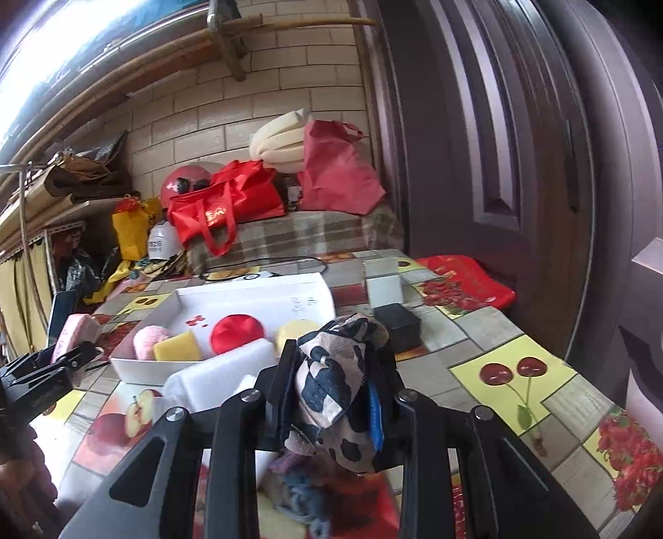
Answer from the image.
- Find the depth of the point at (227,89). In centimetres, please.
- 87.2 cm
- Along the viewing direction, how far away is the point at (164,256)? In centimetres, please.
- 83.2 cm
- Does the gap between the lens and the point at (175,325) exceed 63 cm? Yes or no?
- no
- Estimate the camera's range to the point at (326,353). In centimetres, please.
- 8.9 cm
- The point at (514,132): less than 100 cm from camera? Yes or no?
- yes
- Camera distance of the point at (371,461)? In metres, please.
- 0.069 m
